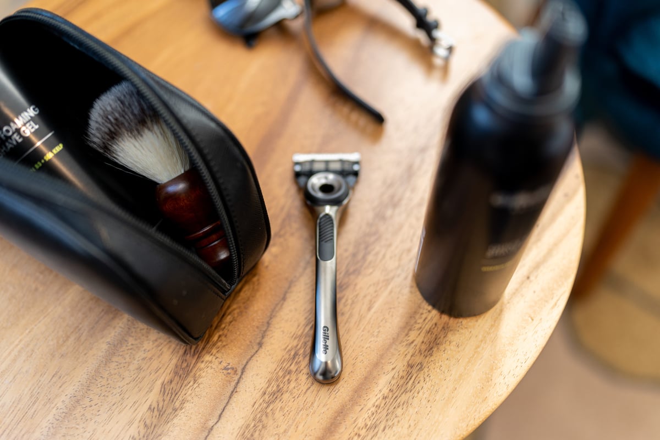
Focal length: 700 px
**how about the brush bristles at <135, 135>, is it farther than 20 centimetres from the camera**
yes

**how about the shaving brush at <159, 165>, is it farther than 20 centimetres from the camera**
yes

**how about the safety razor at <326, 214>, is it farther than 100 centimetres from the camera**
no

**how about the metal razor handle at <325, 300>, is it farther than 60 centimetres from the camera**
no

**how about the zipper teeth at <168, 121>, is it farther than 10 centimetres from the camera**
yes

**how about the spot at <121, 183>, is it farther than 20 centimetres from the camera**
yes

